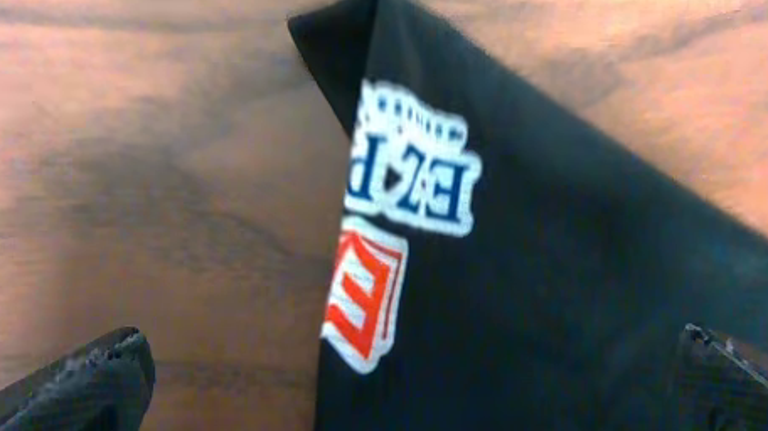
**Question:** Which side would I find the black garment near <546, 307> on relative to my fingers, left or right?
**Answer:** The answer is right.

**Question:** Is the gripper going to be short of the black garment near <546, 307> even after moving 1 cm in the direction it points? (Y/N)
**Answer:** Y

